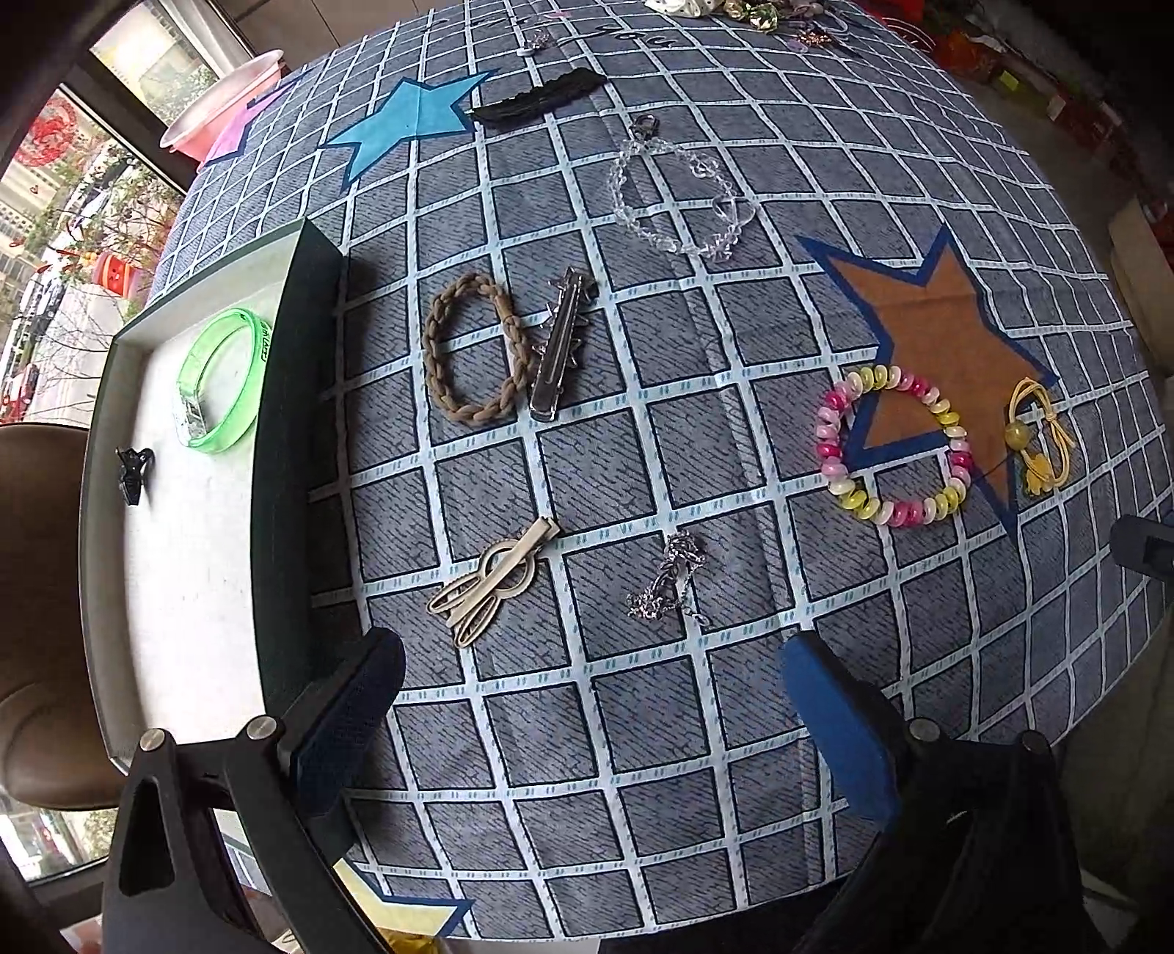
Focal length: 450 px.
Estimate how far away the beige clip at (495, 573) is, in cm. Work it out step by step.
Physical span ≈ 1.8 cm
Endpoints: (479, 558), (516, 594)
Apparent span = √((516 - 479)² + (594 - 558)²) = 52 px
Distance = focal length · physical span / apparent span = 450 · 1.8 / 52 = 15.6 cm
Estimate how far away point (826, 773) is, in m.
0.132
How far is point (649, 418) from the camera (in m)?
0.155
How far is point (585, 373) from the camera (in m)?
0.158
